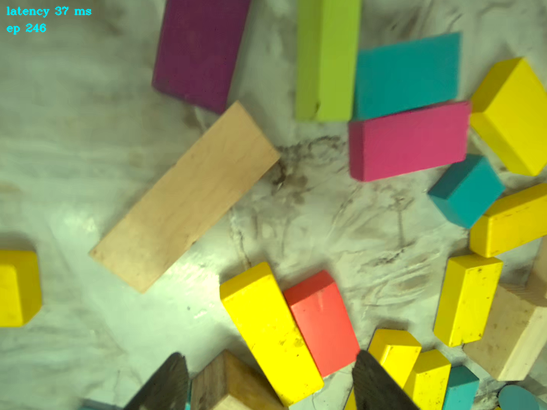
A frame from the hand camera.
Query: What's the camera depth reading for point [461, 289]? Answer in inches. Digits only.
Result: 6.6
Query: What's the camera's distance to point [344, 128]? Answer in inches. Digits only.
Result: 5.4
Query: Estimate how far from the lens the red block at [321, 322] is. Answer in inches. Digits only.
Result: 5.8
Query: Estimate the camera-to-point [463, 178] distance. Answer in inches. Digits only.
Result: 5.7
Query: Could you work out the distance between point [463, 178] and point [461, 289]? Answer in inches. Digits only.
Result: 2.8
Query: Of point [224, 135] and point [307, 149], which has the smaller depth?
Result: point [224, 135]
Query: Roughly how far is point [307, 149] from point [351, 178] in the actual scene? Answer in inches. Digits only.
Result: 1.2
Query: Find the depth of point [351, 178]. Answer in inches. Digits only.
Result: 5.7
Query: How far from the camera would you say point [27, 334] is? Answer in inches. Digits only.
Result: 4.9
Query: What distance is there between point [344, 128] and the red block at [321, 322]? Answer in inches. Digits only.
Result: 4.0
